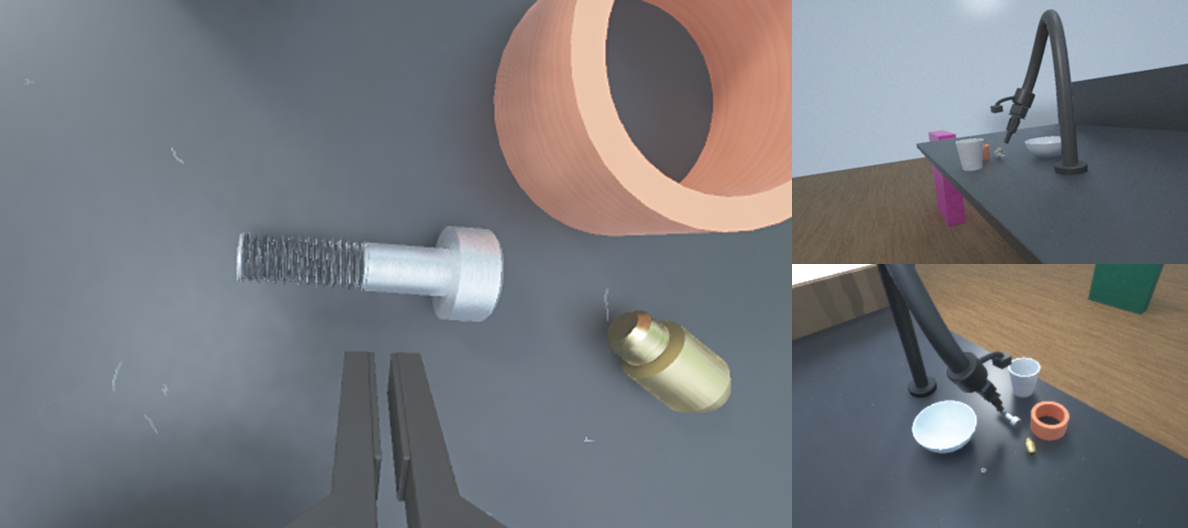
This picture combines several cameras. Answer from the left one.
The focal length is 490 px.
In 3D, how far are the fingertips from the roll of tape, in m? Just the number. 0.170
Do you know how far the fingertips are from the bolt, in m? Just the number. 0.043
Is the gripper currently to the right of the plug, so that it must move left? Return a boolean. False
